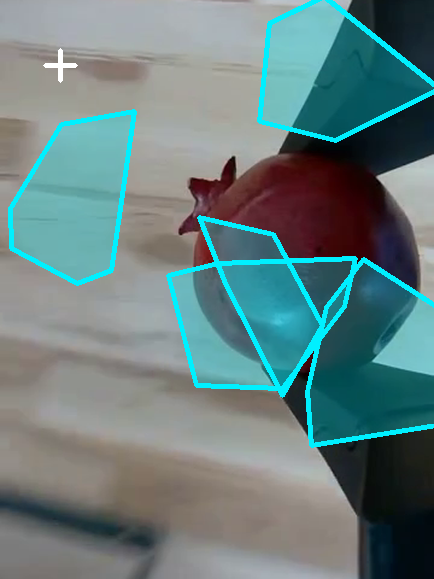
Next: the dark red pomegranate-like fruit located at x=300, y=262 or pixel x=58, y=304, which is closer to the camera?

The dark red pomegranate-like fruit located at x=300, y=262

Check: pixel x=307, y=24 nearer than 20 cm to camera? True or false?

False

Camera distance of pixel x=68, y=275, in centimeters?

~22.9 cm

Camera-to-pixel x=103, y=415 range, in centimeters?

~21.3 cm

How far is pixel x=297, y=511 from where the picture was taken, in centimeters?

~19.3 cm

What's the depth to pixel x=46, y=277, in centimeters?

~23.0 cm

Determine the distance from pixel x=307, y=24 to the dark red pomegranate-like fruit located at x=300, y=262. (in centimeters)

~22.6 cm

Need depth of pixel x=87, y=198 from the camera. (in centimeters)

~23.5 cm

